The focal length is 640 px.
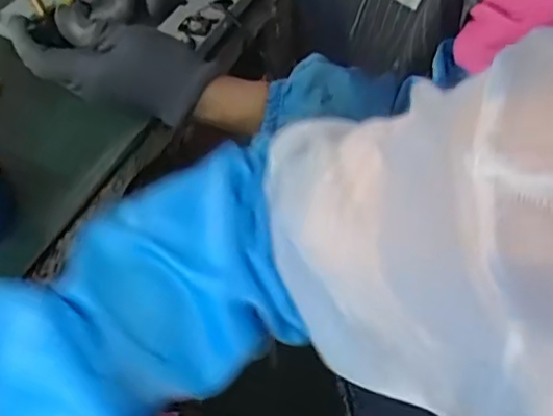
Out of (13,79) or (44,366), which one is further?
(13,79)

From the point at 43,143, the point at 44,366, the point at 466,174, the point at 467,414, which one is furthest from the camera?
the point at 43,143

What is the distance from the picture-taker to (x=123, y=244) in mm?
283

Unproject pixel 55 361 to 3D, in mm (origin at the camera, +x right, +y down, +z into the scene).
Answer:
(-81, 56, 233)

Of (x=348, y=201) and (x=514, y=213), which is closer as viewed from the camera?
(x=514, y=213)

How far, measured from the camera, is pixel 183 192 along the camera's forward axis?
31.1 centimetres

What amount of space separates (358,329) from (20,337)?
0.150m

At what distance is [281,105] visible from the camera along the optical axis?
47.7 cm

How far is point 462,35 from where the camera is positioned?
475 mm

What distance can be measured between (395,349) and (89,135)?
1.033ft

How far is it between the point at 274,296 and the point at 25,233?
23.3 centimetres

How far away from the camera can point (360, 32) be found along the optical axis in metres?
0.646

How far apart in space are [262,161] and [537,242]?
150 millimetres

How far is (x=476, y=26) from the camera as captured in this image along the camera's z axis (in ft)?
1.497

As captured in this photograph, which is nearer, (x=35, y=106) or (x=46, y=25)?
(x=46, y=25)

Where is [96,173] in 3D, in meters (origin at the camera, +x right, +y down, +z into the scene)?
(-0.138, -0.026, 0.481)

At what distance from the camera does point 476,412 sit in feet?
0.927

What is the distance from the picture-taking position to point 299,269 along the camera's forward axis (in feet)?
0.954

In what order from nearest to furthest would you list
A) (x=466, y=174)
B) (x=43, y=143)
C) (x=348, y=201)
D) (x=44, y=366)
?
(x=466, y=174), (x=44, y=366), (x=348, y=201), (x=43, y=143)

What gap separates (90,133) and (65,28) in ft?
0.302

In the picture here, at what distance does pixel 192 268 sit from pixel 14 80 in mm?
359

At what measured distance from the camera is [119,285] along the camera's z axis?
279 millimetres

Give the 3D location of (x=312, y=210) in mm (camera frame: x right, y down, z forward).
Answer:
(16, 1, 277)
